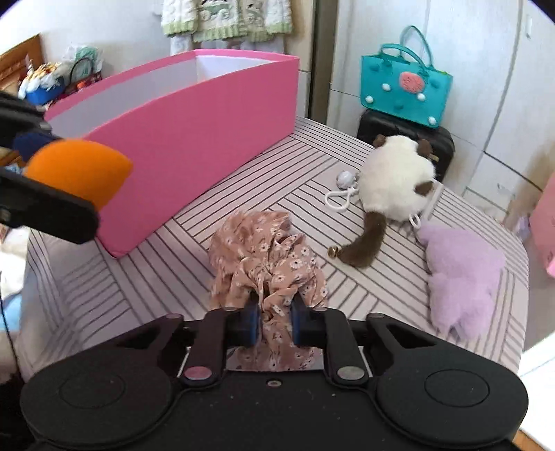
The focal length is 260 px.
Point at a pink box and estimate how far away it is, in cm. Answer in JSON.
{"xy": [189, 116], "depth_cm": 18.3}
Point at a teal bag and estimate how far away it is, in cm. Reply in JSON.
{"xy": [401, 88], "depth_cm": 64.7}
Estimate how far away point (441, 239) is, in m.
0.185
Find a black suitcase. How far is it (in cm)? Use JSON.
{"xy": [374, 122], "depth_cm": 74.9}
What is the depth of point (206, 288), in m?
0.181
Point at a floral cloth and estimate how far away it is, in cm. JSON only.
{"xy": [255, 252], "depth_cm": 15.3}
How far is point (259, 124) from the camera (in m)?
0.263
